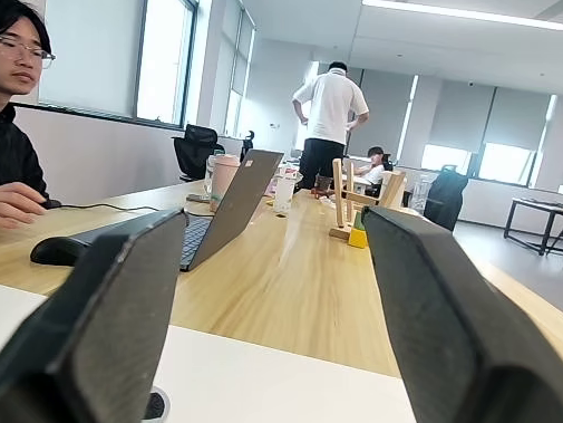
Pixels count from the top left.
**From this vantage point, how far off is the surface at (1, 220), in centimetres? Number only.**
52.3

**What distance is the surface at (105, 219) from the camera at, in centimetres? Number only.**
80.2

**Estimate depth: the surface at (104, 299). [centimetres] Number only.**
5.9

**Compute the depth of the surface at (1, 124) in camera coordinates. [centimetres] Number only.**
79.3

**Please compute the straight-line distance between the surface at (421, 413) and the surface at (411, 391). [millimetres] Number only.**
5

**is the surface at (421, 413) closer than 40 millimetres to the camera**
No

